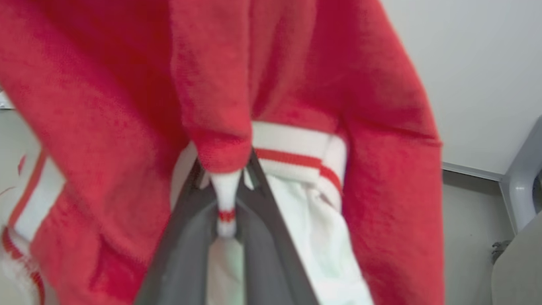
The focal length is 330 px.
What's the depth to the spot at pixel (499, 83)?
~593 millimeters
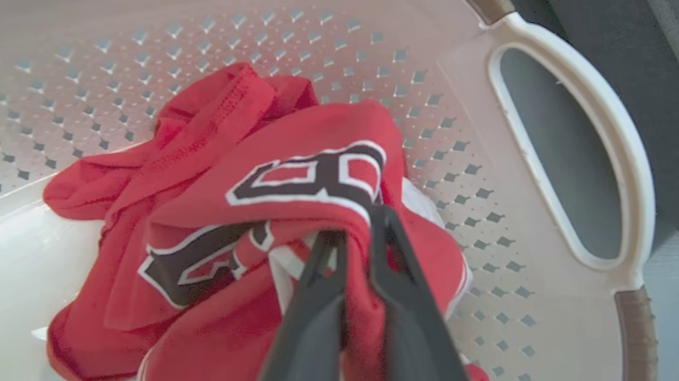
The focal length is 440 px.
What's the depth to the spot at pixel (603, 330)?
~160 millimeters
